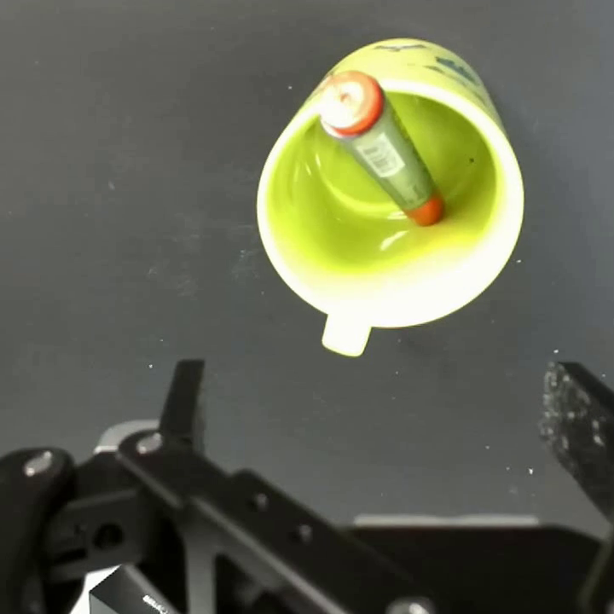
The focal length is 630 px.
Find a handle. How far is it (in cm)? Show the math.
Location: (344, 331)
Edges: (324, 329), (366, 342)
Size in pixels = sqrt((366 - 324)**2 + (342 - 329)**2) = 44 px
Real size ~ 1.8 cm
Distance from the camera = focal length * real size / size in pixels = 630 * 1.8 / 44 = 25.8 cm
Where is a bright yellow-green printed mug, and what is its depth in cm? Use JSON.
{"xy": [381, 271], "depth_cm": 25.8}
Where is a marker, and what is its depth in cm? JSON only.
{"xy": [358, 118], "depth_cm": 17.4}
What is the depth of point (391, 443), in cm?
39.8
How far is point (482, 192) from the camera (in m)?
0.26
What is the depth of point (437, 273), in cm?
23.6
